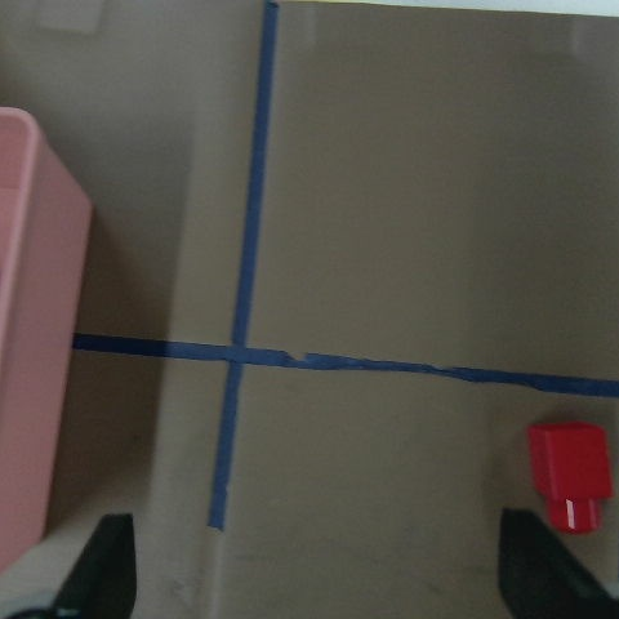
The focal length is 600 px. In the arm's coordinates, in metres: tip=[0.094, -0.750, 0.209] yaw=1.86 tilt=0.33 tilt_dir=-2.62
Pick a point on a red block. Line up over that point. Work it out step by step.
Red block: at (569, 451)
Where the gripper would land: (319, 474)
Error right in the picture ≈ 0.134 m
Error up in the picture ≈ 0.012 m
Picture right, in the arm's axes = (cos(yaw), sin(yaw)) = (cos(1.86), sin(1.86)) = (-0.285, 0.958)
Picture up, in the arm's axes = (-sin(yaw), cos(yaw)) = (-0.958, -0.285)
Move = error right × picture right + error up × picture up = 0.134 × (-0.285, 0.958) + 0.012 × (-0.958, -0.285) = (-0.050, 0.125) m
New position = tip + move = (0.094, -0.750) + (-0.050, 0.125) = (0.044, -0.625) m
Distance to move = √((-0.050)² + 0.125²) = 0.135 m
Lined up to begin with (within 0.02 m)? 0.135 ≥ 0.02, so no
